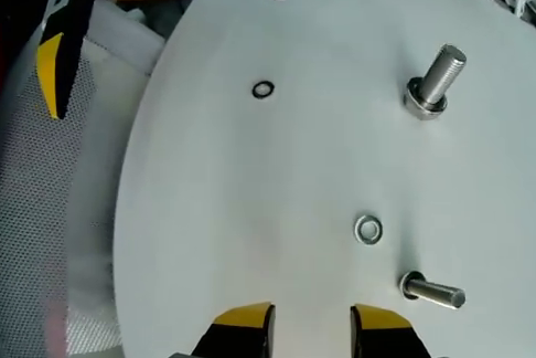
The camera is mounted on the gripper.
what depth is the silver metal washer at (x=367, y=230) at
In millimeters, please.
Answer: 148 millimeters
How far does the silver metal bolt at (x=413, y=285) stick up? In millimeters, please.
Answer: 61 millimeters
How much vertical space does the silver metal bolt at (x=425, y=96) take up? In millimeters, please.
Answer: 66 millimeters
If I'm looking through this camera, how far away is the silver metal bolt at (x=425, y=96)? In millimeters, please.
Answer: 144 millimeters
